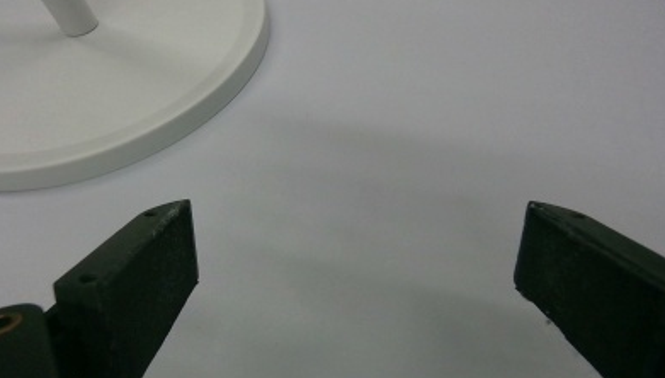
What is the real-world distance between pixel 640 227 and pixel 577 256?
3.45 inches

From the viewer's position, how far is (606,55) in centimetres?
19.3

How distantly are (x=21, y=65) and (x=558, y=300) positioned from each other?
24.2 cm

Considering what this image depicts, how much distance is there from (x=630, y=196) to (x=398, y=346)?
107 mm

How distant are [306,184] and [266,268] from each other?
0.037 m

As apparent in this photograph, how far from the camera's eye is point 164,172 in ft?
0.484

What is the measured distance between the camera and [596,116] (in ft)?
0.545

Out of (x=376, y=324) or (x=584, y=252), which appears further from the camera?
(x=376, y=324)

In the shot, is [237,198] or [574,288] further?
[237,198]

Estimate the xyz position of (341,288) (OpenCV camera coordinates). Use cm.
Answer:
(0.3, 3.2, 12.0)

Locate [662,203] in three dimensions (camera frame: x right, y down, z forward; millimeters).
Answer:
(122, 5, 139)

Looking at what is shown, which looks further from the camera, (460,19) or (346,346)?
(460,19)

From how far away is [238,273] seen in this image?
0.404ft

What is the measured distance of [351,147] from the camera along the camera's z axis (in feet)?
0.510

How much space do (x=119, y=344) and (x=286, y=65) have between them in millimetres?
155

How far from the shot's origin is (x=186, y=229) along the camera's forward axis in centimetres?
8.5

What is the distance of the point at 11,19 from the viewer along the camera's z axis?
0.202 meters

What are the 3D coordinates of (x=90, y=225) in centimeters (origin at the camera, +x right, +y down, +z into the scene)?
(-8.9, 1.4, 13.3)

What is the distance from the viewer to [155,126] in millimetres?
152

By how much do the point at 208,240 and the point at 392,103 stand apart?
10.1 cm

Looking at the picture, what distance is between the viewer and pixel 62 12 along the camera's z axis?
183 mm

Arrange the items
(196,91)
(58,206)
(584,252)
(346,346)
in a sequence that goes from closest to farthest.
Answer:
(584,252) < (346,346) < (58,206) < (196,91)

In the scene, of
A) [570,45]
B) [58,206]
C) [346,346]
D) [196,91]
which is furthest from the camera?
[570,45]
